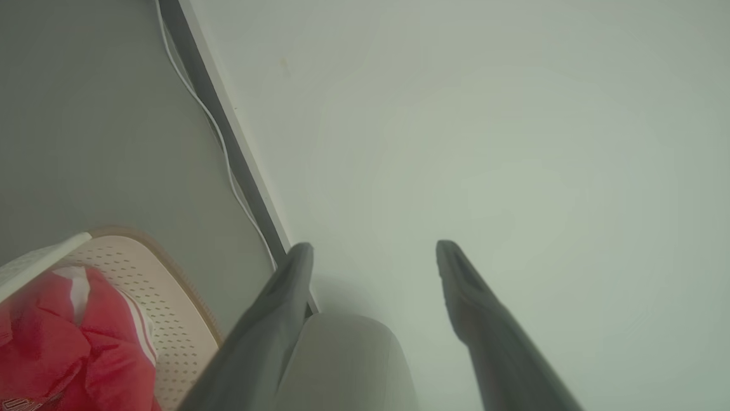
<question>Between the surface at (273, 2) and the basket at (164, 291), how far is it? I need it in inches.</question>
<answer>20.3 in.</answer>
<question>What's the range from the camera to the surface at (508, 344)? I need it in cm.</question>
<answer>6.4 cm.</answer>
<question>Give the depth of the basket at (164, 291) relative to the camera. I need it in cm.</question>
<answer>41.1 cm.</answer>
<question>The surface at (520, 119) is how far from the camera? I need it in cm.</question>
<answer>57.8 cm.</answer>
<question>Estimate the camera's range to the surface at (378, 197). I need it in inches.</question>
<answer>28.5 in.</answer>
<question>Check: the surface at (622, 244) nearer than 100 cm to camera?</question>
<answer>Yes.</answer>
